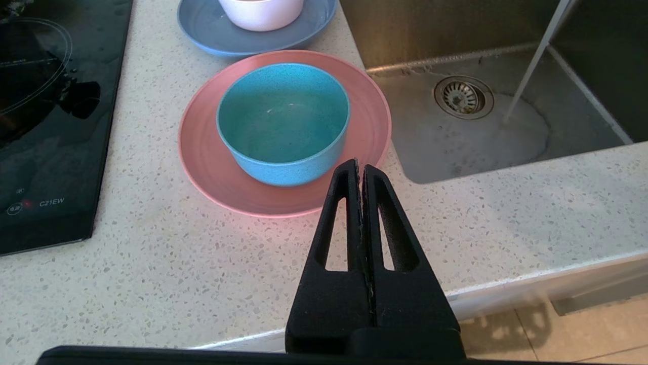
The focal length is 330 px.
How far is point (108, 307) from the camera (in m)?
0.24
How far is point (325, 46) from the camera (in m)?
0.40
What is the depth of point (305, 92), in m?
0.30
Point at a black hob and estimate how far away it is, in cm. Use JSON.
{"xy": [62, 34], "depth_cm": 41.6}
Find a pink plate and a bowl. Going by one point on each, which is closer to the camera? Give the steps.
Pink plate: at (253, 198), depth ≈ 26.9 cm
Bowl: at (284, 107), depth ≈ 32.0 cm
Depths: 26.9 < 32.0
Closer: pink plate
